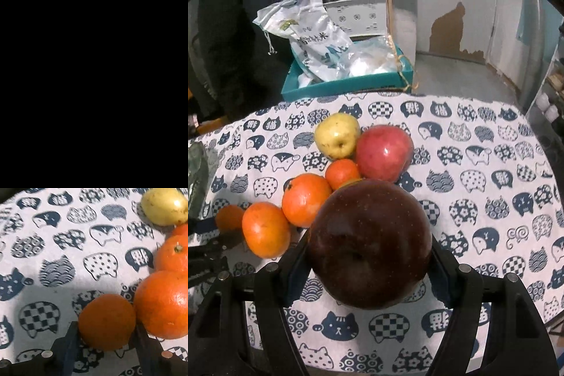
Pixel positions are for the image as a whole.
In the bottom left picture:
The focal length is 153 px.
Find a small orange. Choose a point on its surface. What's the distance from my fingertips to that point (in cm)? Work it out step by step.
Where the fingertips would meet: pixel (105, 325), depth ~ 13.1 cm
Small orange: pixel (107, 322), depth ~ 10.0 cm
Ahead = object depth - fingertip depth = 10.0 - 13.1 = -3.1 cm
Right of the fingertips ~ 0.1 cm
Down from the fingertips ~ -1.0 cm
Straight-line distance = sqrt(ahead**2 + right**2 + down**2) = sqrt((-3.1)**2 + 0.1**2 + (-1.0)**2) = 3.3 cm
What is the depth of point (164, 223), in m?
0.193
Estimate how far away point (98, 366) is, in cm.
12.8
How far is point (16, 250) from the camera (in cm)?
15.3
